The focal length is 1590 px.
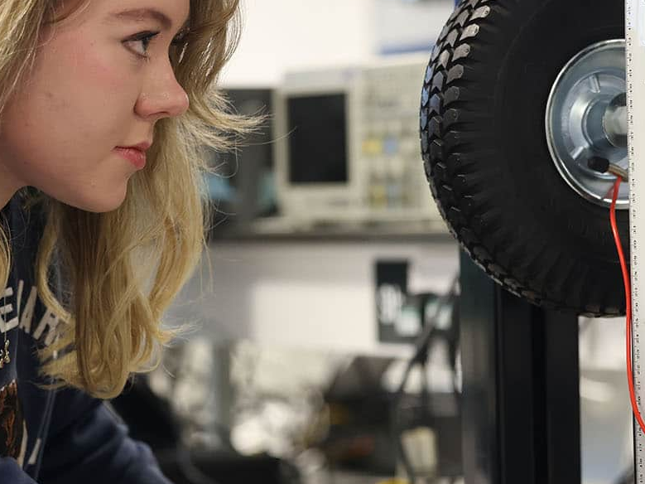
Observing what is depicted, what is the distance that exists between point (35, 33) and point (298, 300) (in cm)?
131

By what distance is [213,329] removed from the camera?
2520mm

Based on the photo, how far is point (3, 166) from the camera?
1232mm

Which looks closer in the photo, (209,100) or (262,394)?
(209,100)

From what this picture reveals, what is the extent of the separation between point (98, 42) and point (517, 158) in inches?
12.1

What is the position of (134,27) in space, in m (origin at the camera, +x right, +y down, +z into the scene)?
(-0.13, -0.15, 1.16)

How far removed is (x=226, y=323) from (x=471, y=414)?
1.24 meters

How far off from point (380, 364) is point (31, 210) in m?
1.46

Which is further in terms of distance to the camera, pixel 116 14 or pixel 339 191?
pixel 339 191

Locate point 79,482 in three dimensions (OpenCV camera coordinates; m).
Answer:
(-0.23, 0.22, 1.49)

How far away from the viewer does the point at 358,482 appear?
2.40 meters

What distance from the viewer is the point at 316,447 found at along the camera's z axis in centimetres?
257

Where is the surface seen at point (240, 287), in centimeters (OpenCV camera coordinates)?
(-13, 7, 250)

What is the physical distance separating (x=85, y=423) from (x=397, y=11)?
2.30 m

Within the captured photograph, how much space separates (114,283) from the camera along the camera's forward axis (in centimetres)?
141

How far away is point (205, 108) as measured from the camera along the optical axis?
1.36 metres

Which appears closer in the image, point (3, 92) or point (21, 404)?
point (3, 92)

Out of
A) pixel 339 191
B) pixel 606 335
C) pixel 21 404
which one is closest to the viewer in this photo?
pixel 21 404

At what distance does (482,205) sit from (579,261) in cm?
9

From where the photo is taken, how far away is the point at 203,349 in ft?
9.34

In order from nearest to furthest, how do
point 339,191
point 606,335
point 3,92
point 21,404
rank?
1. point 3,92
2. point 21,404
3. point 606,335
4. point 339,191

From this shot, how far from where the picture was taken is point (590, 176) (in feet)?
3.87

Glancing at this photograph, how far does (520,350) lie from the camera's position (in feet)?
4.19
